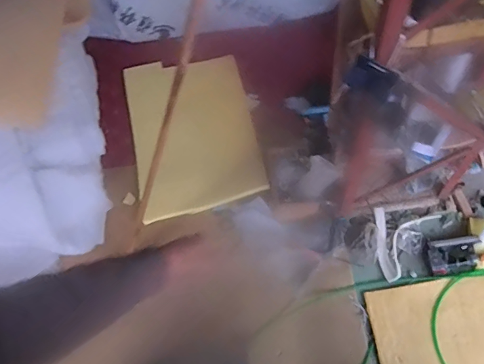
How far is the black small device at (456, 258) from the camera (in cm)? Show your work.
Edges: (425, 250), (480, 242)
True span ≈ 20.6 cm
Span in the image = √((480 − 425)² + (250 − 242)²) = 56 px
Focal length ≈ 410 px
Depth = focal length × true span ÷ span in the image = 410 × 20.6 ÷ 56 = 150.8 cm
